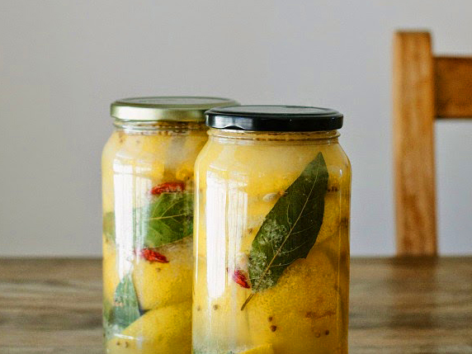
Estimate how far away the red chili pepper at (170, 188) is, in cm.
55.5
